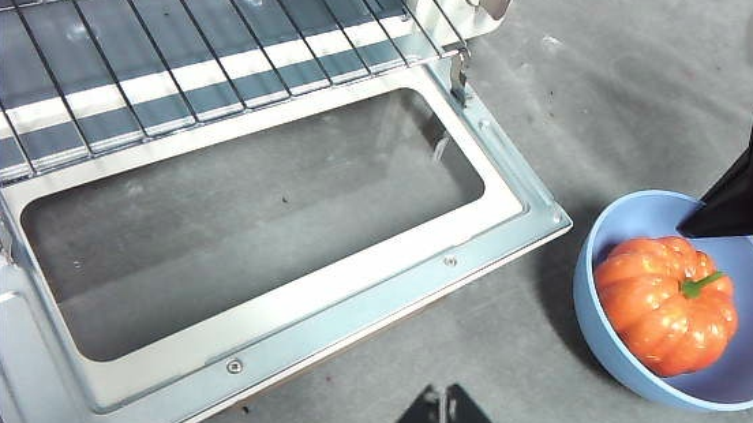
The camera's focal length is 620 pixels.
Question: Which edge of the orange pumpkin, right or left as the camera sees it, should a person grab to hold it at the end nearest the gripper?
Answer: left

Question: When laying out callouts, which side of the orange pumpkin, left or right, is nearer the gripper?
Answer: left

